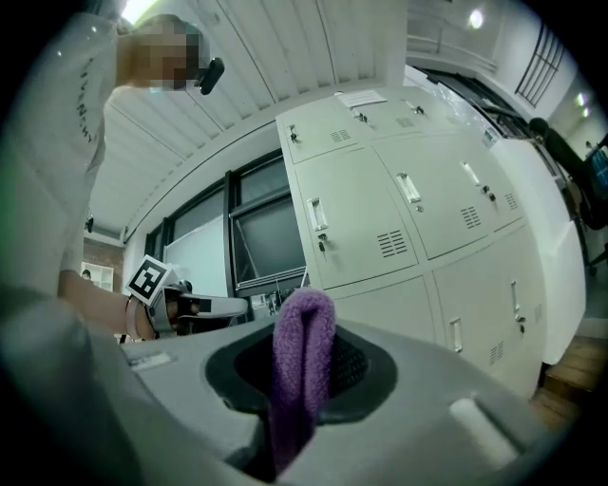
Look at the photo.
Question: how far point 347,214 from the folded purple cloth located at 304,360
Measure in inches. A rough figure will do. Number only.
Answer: 15

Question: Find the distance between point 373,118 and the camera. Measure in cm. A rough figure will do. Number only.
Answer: 46

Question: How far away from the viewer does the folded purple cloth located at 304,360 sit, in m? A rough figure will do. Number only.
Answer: 0.07

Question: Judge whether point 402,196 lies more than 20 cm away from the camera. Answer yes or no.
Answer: yes

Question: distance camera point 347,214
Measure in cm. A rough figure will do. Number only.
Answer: 40

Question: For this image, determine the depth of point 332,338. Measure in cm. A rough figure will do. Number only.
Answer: 7

